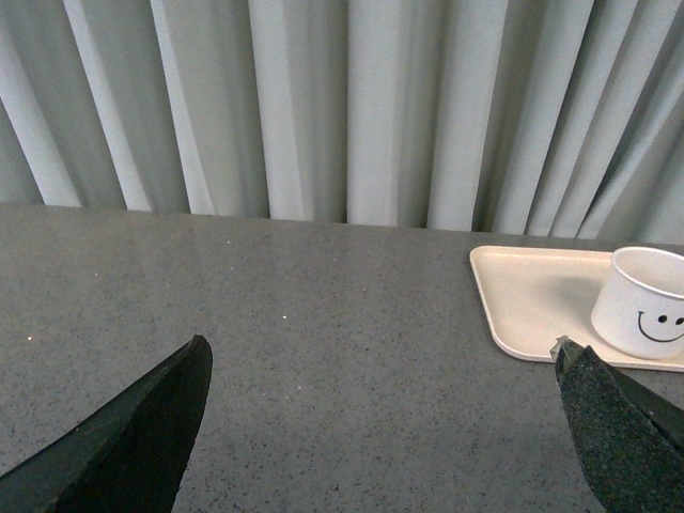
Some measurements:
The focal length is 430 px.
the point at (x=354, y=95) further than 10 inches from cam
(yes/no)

Yes.

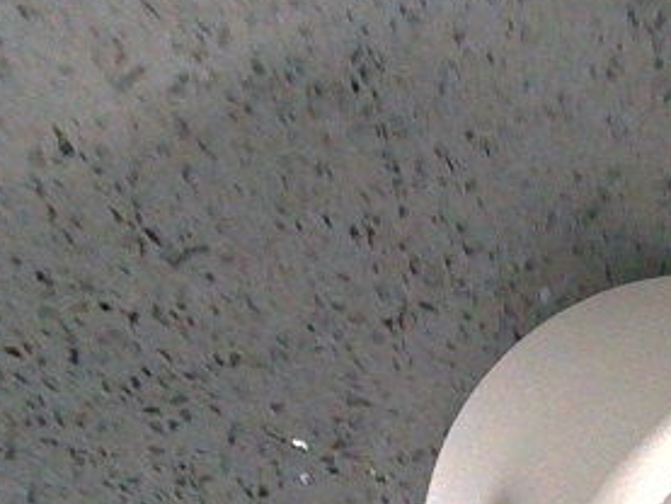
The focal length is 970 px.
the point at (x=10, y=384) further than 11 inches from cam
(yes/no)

No.

